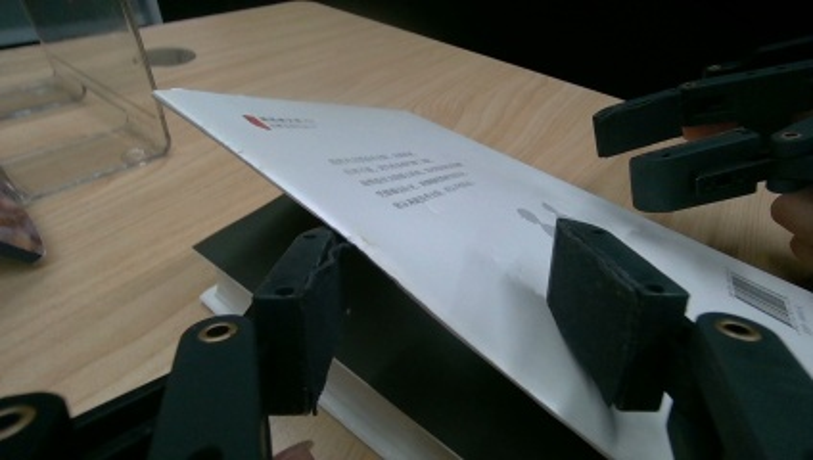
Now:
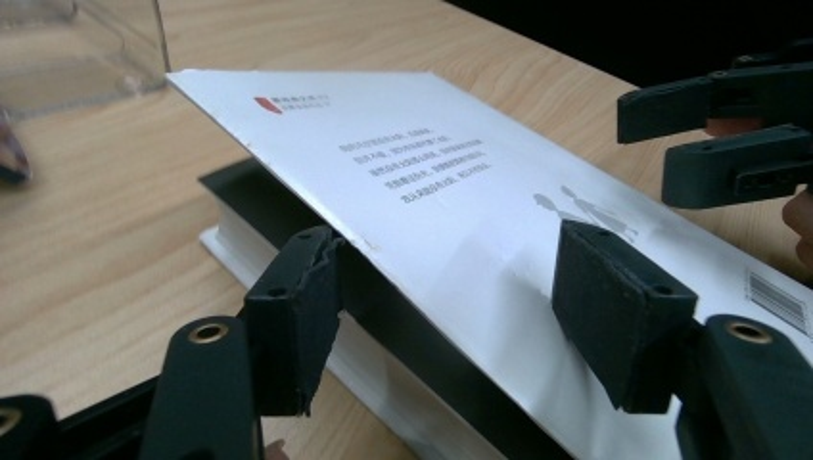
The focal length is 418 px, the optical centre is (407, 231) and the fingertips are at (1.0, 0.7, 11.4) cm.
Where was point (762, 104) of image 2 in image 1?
[733, 109]
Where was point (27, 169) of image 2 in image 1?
[41, 247]
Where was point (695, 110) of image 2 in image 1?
[668, 120]
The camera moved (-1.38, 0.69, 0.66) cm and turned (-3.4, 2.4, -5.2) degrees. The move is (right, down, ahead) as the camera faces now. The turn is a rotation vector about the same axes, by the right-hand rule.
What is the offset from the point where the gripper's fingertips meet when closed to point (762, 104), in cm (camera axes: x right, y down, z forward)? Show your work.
Same point in image 1: (733, 109)
Lens distortion: small
Corrected for the turn = (733, 109) rotated by (3.4, -2.4, 5.2) degrees = (721, 115)
Shift in x = 721 − 762 = -41 px
Pixels from centre = 721 − 407 = 314 px
Depth = (focal length × move right − pixels from centre × move ahead) / shift = (418 × (-1.38) − 314 × 0.66) / (-41) = (-576.84 − 207.24) / (-41) = -784.08 / (-41) = 19.1 cm
Right of the camera ≈ 16.4 cm
Down from the camera ≈ -5.9 cm
Offset = (right, down, depth) − fingertips = (16.4, -5.9, 19.1) − (1.0, 0.7, 11.4) = (15.4, -6.6, 7.7) cm
Between the fingers? no
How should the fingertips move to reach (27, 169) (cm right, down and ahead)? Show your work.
Same point in image 1: (41, 247)
Lens distortion: small
Corrected for the turn = (41, 247) rotated by (3.4, -2.4, 5.2) degrees = (9, 187)
Shift in x = 9 − 27 = -18 px
Pixels from centre = 9 − 407 = -398 px
Depth = (focal length × move right − pixels from centre × move ahead) / shift = (418 × (-1.38) − (-398) × 0.66) / (-18) = (-576.84 − (-262.68)) / (-18) = -314.16 / (-18) = 17.5 cm
Right of the camera ≈ -16.1 cm
Down from the camera ≈ -2.6 cm
Offset = (right, down, depth) − fingertips = (-16.1, -2.6, 17.5) − (1.0, 0.7, 11.4) = (-17.1, -3.3, 6.1) cm
Between the fingers? no
